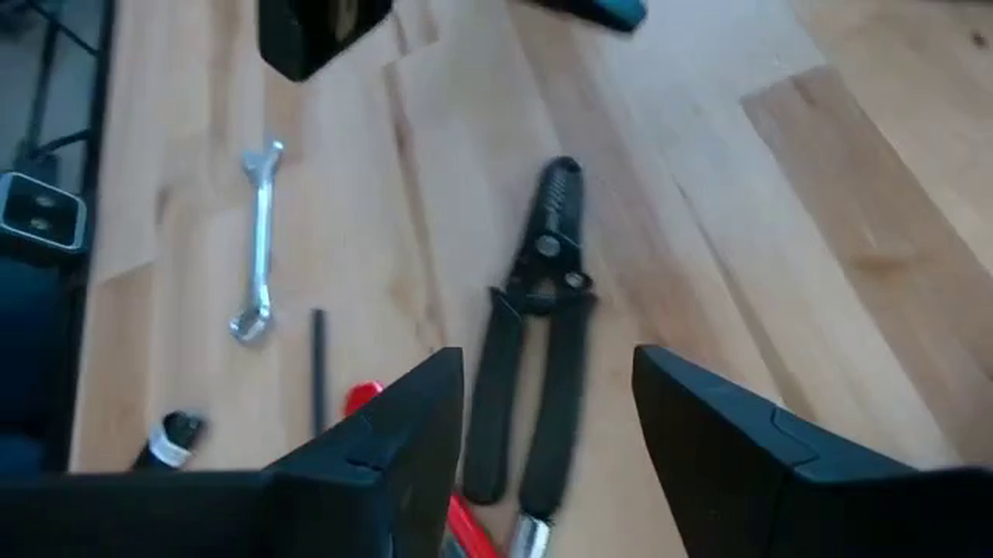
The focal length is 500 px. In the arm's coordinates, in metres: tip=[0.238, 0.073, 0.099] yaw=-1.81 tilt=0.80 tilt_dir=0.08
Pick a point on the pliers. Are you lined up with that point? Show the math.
Pliers: pixel (550, 253)
Where the gripper would land if lowered vertically: (613, 421)
Offset right in the image ≈ -0.022 m
Offset up in the image ≈ 0.075 m
Image right, in the arm's axes = (cos(yaw), sin(yaw)) = (cos(-1.81), sin(-1.81)) = (-0.237, -0.972)
Image up, in the arm's axes = (-sin(yaw), cos(yaw)) = (0.972, -0.237)
Move = offset right * image right + offset up * image up = -0.022 * (-0.237, -0.972) + 0.075 * (0.972, -0.237) = (0.078, 0.004) m
Goal = tip + move = (0.238, 0.073) + (0.078, 0.004) = (0.316, 0.077) m
Length of the move = sqrt(0.078^2 + 0.004^2) = 0.078 m
Lined up (within 0.02 m)? 0.078 >= 0.02, so no
